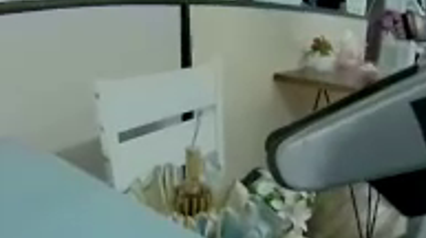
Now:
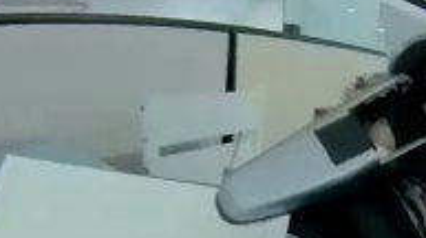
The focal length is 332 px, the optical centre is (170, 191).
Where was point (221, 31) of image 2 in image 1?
[173, 5]
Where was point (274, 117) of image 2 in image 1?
[233, 89]
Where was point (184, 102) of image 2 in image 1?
[140, 84]
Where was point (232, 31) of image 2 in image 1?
[184, 4]
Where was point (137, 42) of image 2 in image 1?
[85, 26]
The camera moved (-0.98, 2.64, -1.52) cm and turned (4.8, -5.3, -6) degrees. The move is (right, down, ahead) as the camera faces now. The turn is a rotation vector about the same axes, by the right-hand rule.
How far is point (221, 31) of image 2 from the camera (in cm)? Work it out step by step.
Same point in image 1: (173, 5)
Lens distortion: too large to triangulate
Estimated depth ~ 89.5 cm
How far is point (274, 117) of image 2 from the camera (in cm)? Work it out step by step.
Same point in image 1: (233, 89)
Lens distortion: small
With the camera's turn undone = (233, 89) rotated by (-4.8, 5.3, 6) degrees = (273, 125)
Shift in y = 125 - 117 = 8 px, too small to triangulate
Estimated depth ~ 113.9 cm
